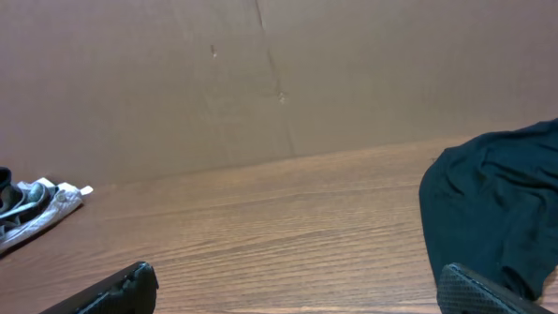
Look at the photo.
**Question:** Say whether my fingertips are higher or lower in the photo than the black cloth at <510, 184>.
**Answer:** In the photo, the fingertips appear lower than the black cloth at <510, 184>.

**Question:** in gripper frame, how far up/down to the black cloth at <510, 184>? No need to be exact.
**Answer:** It's 0.11 m down.

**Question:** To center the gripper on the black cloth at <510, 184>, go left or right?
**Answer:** It's right for the black cloth at <510, 184>.

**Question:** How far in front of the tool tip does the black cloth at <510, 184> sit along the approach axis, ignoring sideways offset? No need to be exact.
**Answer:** Roughly 0.28 m ahead of the tips.

